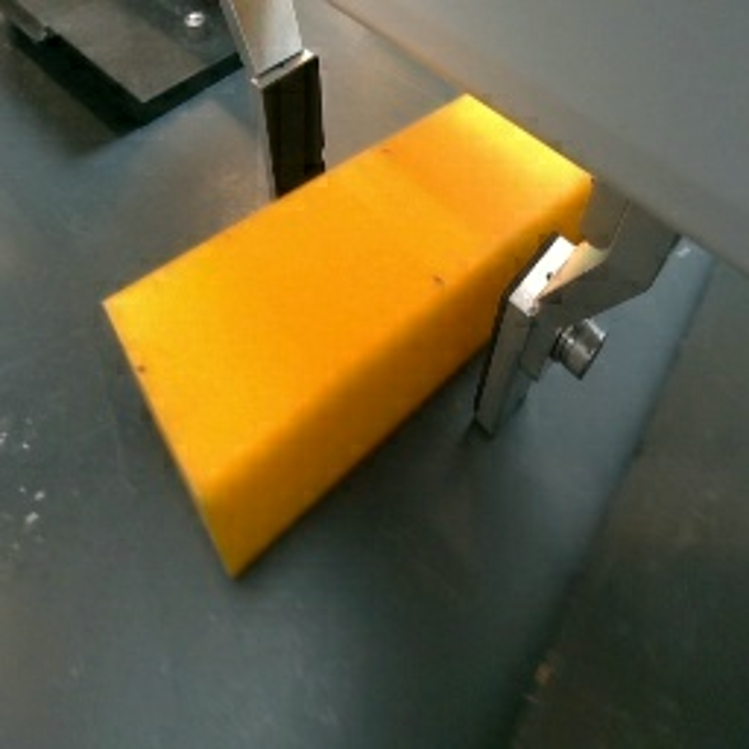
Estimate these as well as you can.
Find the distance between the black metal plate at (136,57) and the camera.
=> The camera is 20.7 cm from the black metal plate at (136,57).
